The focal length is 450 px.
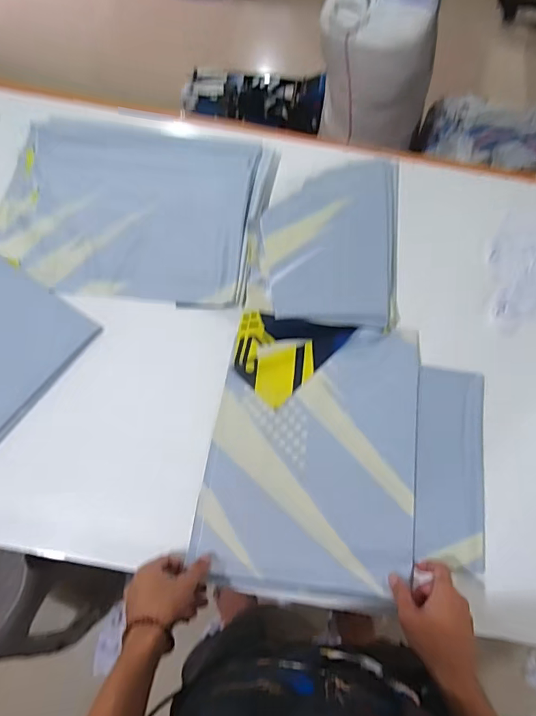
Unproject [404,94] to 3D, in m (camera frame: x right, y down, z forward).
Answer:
(0.399, -0.764, 1.288)

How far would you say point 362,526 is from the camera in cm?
61.9

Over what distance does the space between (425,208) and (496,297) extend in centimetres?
19.7

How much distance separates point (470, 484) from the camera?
0.627 metres

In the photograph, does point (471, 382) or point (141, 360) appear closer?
point (471, 382)

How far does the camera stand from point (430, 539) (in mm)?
607

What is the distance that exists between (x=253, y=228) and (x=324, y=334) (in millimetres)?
216

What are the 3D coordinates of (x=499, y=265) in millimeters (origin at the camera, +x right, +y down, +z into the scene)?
(396, -157, 746)

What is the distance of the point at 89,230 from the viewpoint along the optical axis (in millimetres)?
769

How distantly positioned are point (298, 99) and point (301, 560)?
155.5 centimetres

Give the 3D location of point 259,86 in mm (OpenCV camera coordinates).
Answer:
(-27, -964, 1613)

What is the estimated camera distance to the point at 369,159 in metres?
0.830

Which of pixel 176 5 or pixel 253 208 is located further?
pixel 176 5

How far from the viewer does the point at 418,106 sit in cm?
133.2

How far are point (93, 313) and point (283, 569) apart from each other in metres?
0.471

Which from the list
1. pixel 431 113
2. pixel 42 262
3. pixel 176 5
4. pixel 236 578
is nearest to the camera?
pixel 236 578

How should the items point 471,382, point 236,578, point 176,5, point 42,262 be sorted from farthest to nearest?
1. point 176,5
2. point 42,262
3. point 471,382
4. point 236,578

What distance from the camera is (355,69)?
1227 mm

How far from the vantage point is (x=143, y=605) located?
50.7cm

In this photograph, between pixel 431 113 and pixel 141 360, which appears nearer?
pixel 141 360

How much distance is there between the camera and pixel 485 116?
1384mm

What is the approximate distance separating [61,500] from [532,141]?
1.681 meters

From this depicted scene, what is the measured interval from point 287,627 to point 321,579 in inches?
31.52
